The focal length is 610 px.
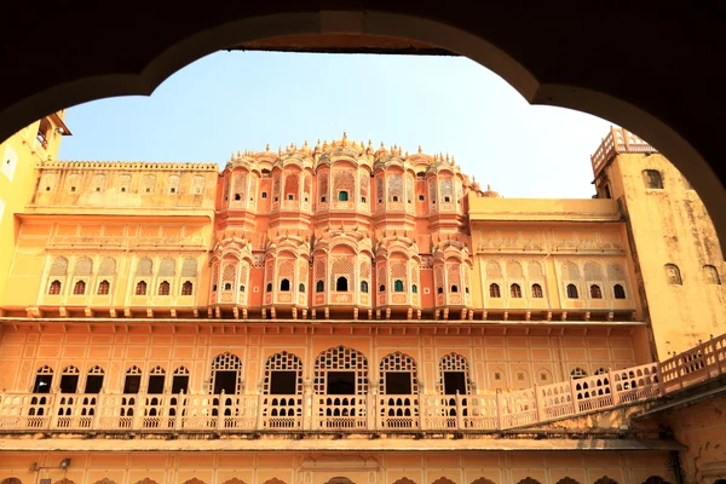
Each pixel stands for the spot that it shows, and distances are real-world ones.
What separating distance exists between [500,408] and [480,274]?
5.63 meters

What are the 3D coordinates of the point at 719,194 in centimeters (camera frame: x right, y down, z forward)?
(132, -18, 228)

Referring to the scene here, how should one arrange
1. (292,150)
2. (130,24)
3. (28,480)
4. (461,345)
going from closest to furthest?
1. (130,24)
2. (28,480)
3. (461,345)
4. (292,150)

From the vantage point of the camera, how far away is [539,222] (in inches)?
858

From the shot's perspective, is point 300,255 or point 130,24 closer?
point 130,24

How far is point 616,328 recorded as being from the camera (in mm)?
20484

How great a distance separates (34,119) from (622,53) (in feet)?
7.88

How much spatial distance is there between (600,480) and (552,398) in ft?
9.42

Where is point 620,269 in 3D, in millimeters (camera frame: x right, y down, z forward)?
(8996, 953, 21484)

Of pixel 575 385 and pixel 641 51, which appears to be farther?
pixel 575 385

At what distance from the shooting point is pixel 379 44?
3.21 meters

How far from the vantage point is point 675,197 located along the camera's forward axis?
872 inches

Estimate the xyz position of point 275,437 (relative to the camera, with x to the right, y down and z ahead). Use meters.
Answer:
(-2.36, 5.25, 16.50)

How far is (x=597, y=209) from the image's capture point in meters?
22.4

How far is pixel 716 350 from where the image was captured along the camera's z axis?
14.4 meters

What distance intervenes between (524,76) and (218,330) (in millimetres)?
18846

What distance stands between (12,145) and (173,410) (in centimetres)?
1052

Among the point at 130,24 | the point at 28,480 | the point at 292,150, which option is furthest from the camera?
the point at 292,150

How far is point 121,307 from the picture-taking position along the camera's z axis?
65.3 ft

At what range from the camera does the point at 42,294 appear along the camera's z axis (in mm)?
20062

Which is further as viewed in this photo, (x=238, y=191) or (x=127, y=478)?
(x=238, y=191)

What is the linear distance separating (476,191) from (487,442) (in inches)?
501

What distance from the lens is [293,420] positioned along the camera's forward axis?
55.3 feet
